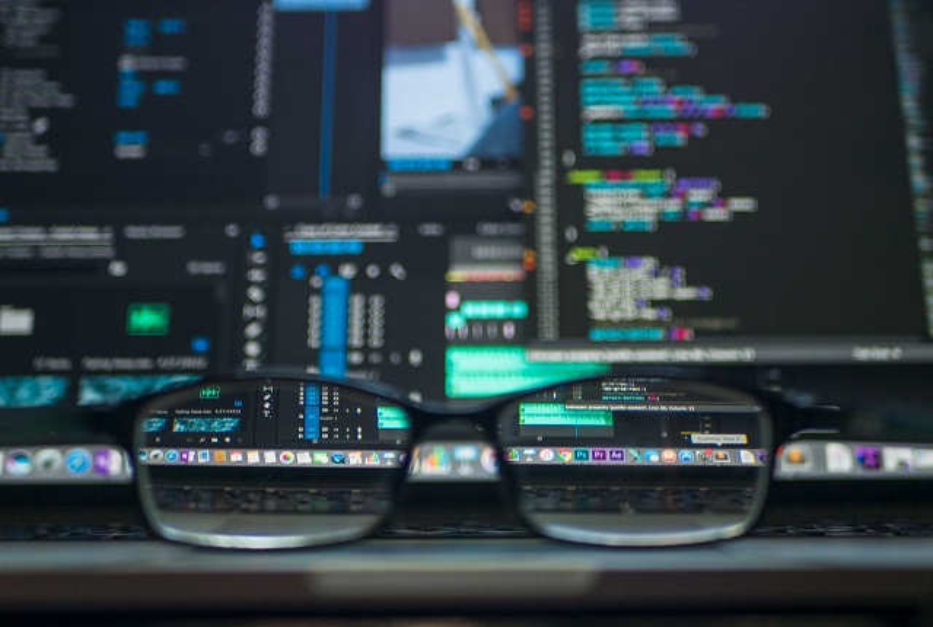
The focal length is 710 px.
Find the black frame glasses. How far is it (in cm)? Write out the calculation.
Position in the image: (378, 439)
Edges: (133, 457), (768, 457)
Span in pixels = 768 - 133 = 635 px
True span: about 13.2 cm
Distance from the camera = focal length * true span / span in pixels = 710 * 13.2 / 635 = 14.8 cm
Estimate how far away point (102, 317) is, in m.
0.181
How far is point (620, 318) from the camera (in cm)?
18.1
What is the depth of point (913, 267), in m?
0.183
